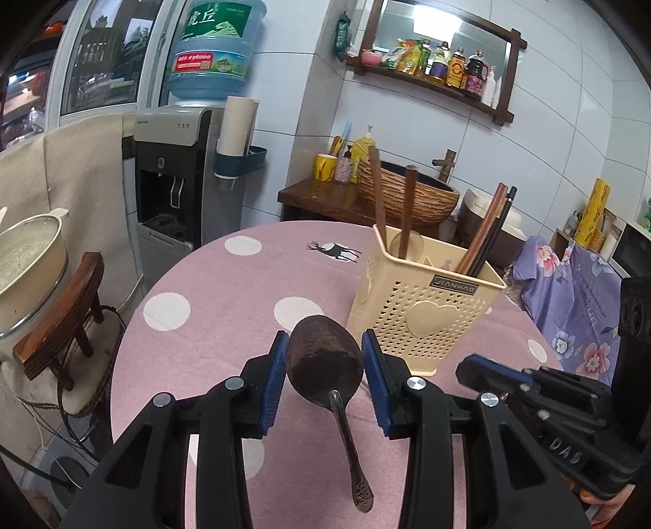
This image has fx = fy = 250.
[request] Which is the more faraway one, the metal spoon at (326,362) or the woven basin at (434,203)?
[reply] woven basin
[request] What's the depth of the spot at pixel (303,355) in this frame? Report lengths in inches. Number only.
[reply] 3.9
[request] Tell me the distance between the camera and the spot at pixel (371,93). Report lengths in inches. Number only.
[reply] 34.9
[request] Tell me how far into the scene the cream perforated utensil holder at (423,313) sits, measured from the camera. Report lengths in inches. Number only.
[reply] 8.7
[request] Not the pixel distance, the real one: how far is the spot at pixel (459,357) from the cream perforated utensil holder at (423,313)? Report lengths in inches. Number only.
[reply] 6.8
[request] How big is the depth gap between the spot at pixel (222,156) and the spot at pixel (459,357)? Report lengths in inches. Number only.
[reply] 10.1
